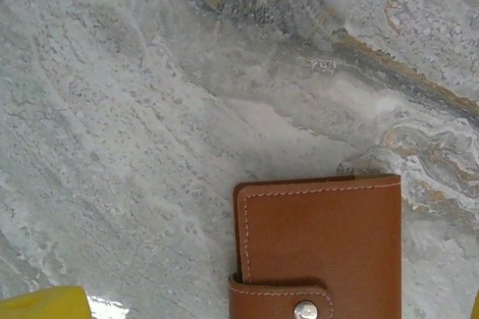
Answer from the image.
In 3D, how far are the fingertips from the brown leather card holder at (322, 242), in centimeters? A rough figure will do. 7 centimeters.
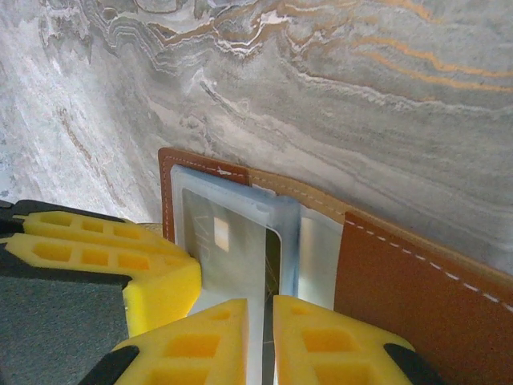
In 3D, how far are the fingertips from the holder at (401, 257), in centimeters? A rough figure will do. 4 centimeters.
